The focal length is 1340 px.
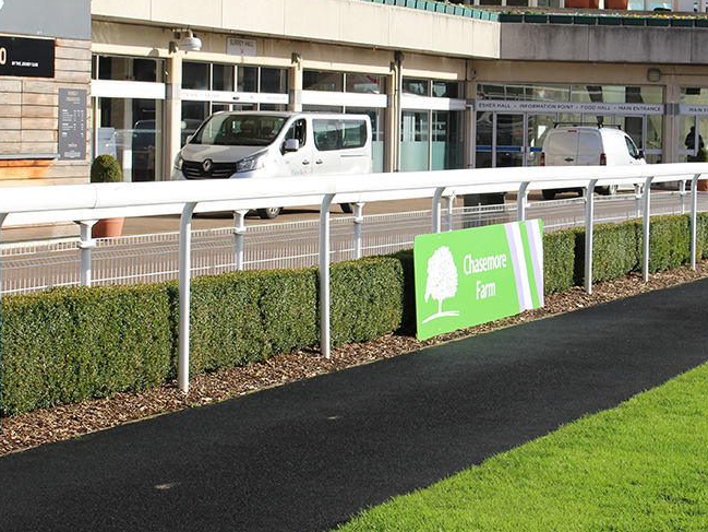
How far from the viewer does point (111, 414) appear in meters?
8.28

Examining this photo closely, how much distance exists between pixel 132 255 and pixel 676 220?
968 centimetres

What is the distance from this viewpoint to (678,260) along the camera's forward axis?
675 inches

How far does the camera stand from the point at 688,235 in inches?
686

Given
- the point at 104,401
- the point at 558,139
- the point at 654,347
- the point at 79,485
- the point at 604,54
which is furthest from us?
the point at 604,54

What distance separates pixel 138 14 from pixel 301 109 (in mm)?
7665

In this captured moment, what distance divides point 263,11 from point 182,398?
22.6 meters

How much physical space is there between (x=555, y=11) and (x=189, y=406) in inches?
1444

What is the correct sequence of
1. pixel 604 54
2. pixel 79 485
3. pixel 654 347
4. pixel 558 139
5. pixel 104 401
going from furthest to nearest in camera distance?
pixel 604 54, pixel 558 139, pixel 654 347, pixel 104 401, pixel 79 485

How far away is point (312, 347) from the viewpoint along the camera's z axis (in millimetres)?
10580

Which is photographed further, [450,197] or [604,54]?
[604,54]

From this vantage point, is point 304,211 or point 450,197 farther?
point 304,211

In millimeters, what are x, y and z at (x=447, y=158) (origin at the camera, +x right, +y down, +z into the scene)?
(2943, -3353, 41907)

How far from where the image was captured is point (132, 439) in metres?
7.65

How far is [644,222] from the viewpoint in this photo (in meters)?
16.1

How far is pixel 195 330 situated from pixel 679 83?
35.5m

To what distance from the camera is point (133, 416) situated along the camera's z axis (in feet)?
27.2

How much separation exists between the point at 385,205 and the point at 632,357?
18711 mm

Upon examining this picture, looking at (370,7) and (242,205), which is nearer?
(242,205)

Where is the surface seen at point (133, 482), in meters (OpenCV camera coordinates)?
(-1.09, 1.07, 6.72)

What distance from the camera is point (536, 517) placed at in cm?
592

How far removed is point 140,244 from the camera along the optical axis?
950 cm

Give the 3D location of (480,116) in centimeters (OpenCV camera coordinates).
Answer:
(404, -477, 4256)
